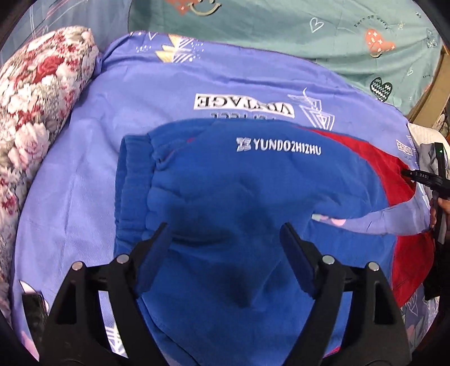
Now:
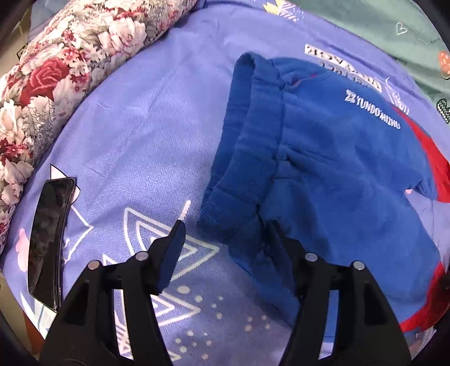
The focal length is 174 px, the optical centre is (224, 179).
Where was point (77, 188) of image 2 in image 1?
[45, 301]
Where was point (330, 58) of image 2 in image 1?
[224, 102]
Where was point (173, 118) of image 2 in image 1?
[83, 238]
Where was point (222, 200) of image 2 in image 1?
hidden
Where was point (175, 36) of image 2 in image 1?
[72, 126]
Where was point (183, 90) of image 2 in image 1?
[83, 205]
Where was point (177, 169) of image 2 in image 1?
hidden
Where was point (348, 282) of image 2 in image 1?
on the gripper
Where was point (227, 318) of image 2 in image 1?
out of view
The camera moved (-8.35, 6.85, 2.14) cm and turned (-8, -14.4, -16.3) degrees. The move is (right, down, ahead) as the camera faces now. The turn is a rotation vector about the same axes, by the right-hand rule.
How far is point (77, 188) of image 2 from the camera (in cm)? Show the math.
In image 1: (45, 301)
Lens distortion: too large to triangulate
Estimated depth ≈ 13.9 cm
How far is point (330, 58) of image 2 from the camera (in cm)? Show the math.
In image 1: (224, 102)
Lens distortion: too large to triangulate
Estimated depth ≈ 20.6 cm
